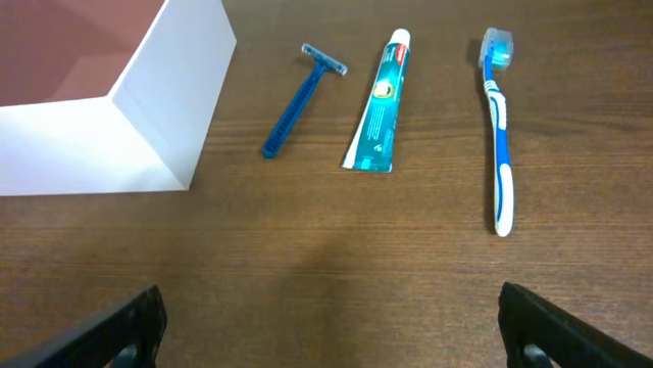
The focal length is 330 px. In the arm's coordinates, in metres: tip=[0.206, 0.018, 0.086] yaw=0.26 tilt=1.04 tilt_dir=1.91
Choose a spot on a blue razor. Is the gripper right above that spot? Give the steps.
Blue razor: at (301, 99)
Going straight down, the gripper lands at: (348, 353)
Error right in the image ≈ -0.032 m
Error up in the image ≈ 0.192 m
Image right, in the arm's axes = (cos(yaw), sin(yaw)) = (cos(0.26), sin(0.26)) = (0.966, 0.257)
Image up, in the arm's axes = (-sin(yaw), cos(yaw)) = (-0.257, 0.966)
Move = error right × image right + error up × image up = -0.032 × (0.966, 0.257) + 0.192 × (-0.257, 0.966) = (-0.080, 0.177) m
New position = tip + move = (0.206, 0.018) + (-0.080, 0.177) = (0.126, 0.195) m
Length of the move = √((-0.080)² + 0.177²) = 0.194 m
Lined up (within 0.02 m)? 0.194 ≥ 0.02, so no
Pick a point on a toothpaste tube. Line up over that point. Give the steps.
Toothpaste tube: at (380, 100)
Going straight down, the gripper lands at: (348, 353)
Error right in the image ≈ 0.032 m
Error up in the image ≈ 0.171 m
Image right, in the arm's axes = (cos(yaw), sin(yaw)) = (cos(0.26), sin(0.26)) = (0.966, 0.257)
Image up, in the arm's axes = (-sin(yaw), cos(yaw)) = (-0.257, 0.966)
Move = error right × image right + error up × image up = 0.032 × (0.966, 0.257) + 0.171 × (-0.257, 0.966) = (-0.013, 0.173) m
New position = tip + move = (0.206, 0.018) + (-0.013, 0.173) = (0.193, 0.191) m
Length of the move = √((-0.013)² + 0.173²) = 0.173 m
Lined up to begin with (within 0.02 m)? 0.173 ≥ 0.02, so no
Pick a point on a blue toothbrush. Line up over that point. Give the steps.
Blue toothbrush: at (498, 129)
Going straight down, the gripper lands at: (348, 353)
Error right in the image ≈ 0.112 m
Error up in the image ≈ 0.139 m
Image right, in the arm's axes = (cos(yaw), sin(yaw)) = (cos(0.26), sin(0.26)) = (0.966, 0.257)
Image up, in the arm's axes = (-sin(yaw), cos(yaw)) = (-0.257, 0.966)
Move = error right × image right + error up × image up = 0.112 × (0.966, 0.257) + 0.139 × (-0.257, 0.966) = (0.072, 0.163) m
New position = tip + move = (0.206, 0.018) + (0.072, 0.163) = (0.278, 0.181) m
Length of the move = √(0.072² + 0.163²) = 0.178 m
Lined up to begin with (within 0.02 m)? 0.178 ≥ 0.02, so no
